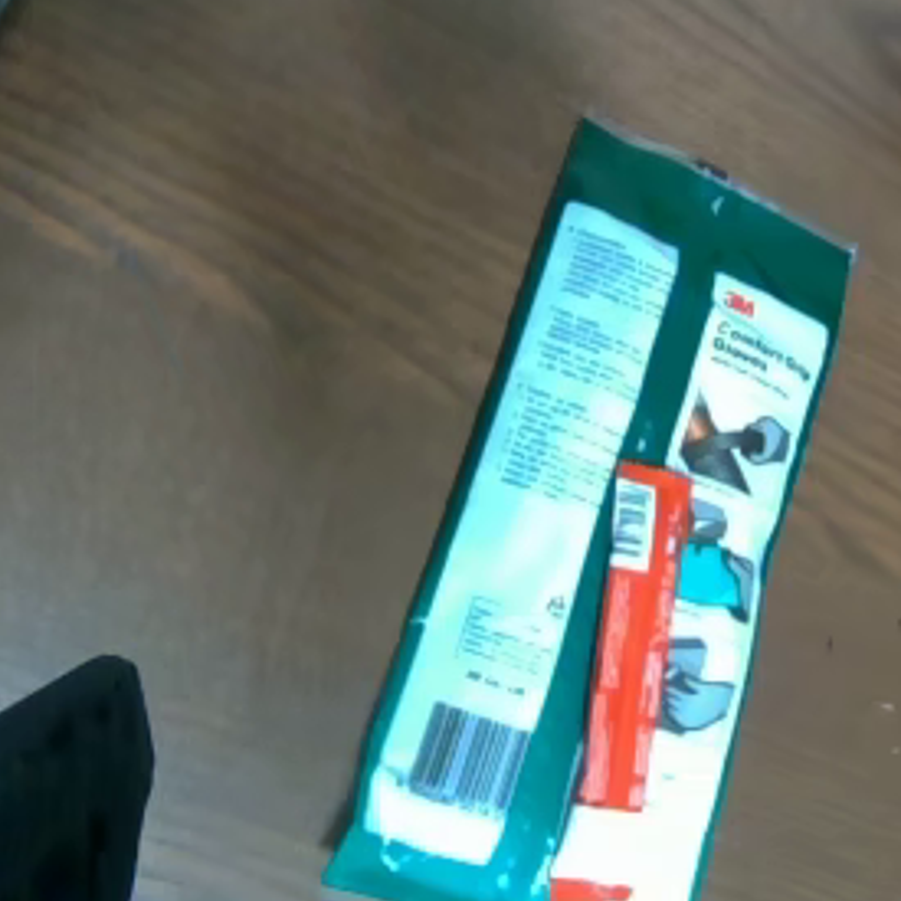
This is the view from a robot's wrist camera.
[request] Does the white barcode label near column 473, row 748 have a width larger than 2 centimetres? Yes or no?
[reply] Yes
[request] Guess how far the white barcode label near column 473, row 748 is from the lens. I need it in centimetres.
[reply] 36.7 centimetres
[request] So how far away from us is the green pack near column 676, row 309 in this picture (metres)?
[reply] 0.431 metres
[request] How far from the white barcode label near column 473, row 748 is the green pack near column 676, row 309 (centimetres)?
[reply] 18.3 centimetres
